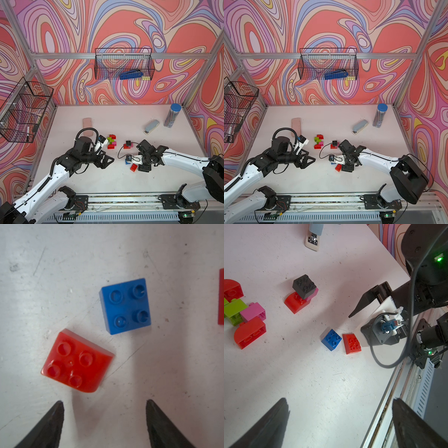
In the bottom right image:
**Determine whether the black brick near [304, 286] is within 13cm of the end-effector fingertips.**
no

